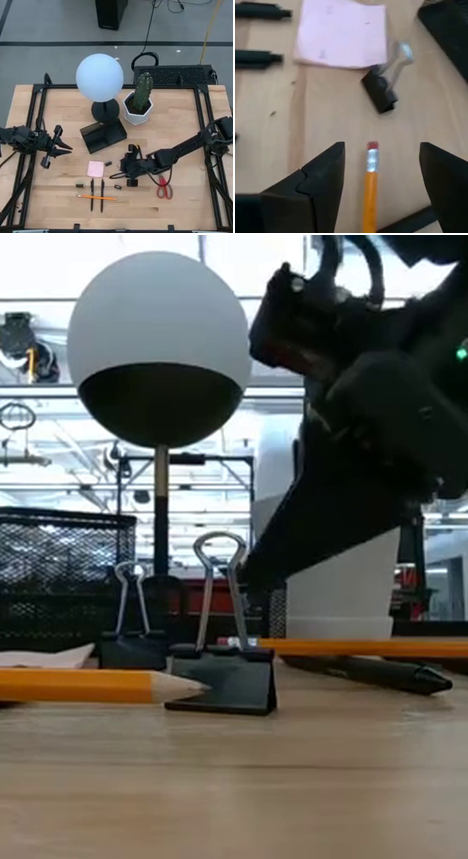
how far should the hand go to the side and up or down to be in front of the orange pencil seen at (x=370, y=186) I'd say 0.2 inches left and 1.3 inches down.
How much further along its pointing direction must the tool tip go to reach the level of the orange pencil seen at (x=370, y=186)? 0.6 inches in the pointing direction.
